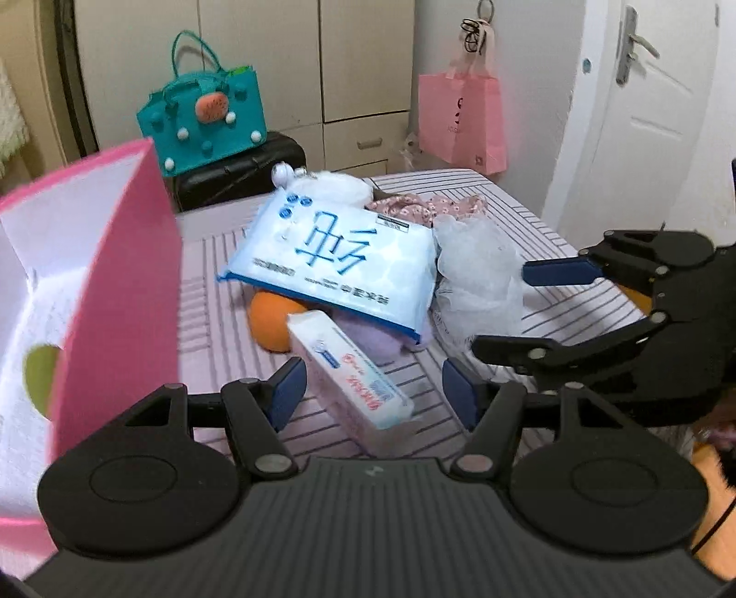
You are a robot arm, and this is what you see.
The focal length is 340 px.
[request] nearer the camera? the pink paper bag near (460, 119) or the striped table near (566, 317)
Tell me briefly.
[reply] Closer: the striped table
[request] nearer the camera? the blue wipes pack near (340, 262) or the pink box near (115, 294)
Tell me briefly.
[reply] Closer: the pink box
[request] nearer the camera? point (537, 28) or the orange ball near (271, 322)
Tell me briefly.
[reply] Closer: the orange ball near (271, 322)
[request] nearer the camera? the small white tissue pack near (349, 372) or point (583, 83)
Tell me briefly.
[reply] Closer: the small white tissue pack near (349, 372)
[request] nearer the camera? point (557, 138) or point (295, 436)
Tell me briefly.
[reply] Closer: point (295, 436)
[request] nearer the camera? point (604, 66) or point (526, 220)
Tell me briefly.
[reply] Closer: point (526, 220)
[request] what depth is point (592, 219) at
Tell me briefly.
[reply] I'd say 880 millimetres.
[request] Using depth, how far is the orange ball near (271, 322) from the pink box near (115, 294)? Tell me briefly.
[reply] Somewhere around 94 millimetres.
